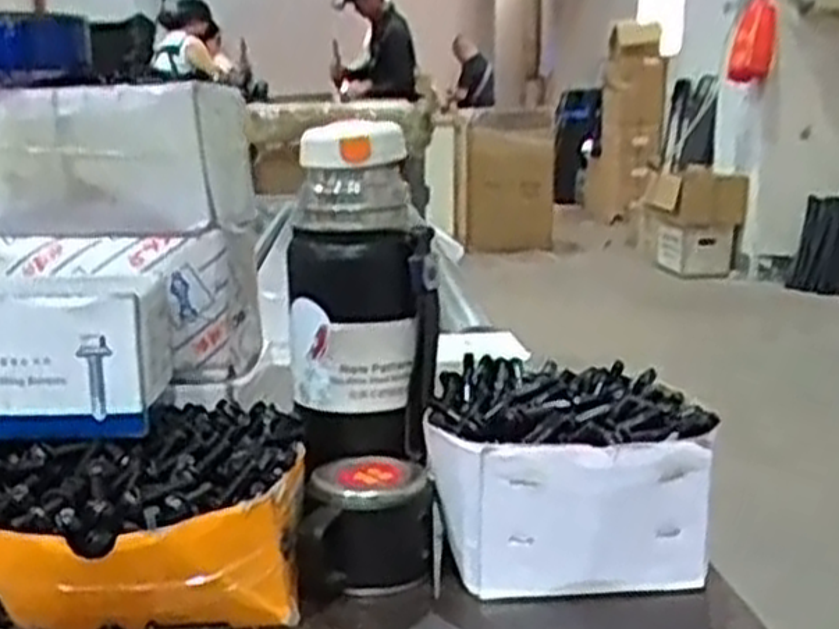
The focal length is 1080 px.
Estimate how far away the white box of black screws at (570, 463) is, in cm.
59.2
